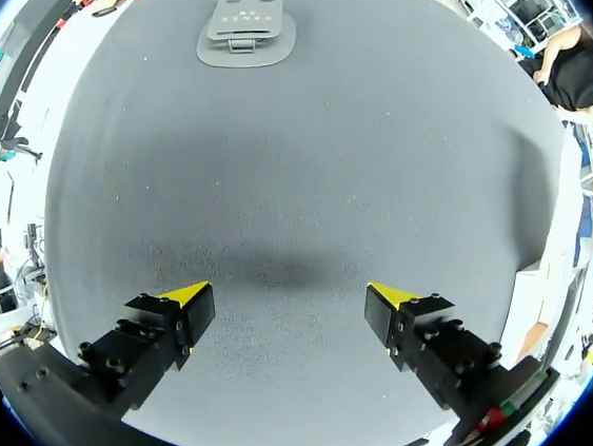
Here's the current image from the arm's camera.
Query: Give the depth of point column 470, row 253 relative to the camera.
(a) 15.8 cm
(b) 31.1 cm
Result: a
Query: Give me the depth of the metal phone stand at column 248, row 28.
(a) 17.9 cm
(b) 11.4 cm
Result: b
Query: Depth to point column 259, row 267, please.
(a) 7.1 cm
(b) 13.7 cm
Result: b
